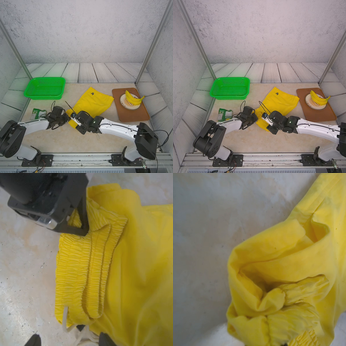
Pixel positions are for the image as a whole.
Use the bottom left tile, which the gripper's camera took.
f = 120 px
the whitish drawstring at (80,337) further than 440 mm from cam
No
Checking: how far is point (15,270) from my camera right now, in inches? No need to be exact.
8 in
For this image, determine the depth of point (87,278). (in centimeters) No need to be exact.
17 cm
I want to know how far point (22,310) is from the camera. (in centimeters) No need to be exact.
18 cm
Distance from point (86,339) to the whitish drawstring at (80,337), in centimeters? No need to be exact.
1 cm
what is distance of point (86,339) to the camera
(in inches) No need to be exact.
8 in
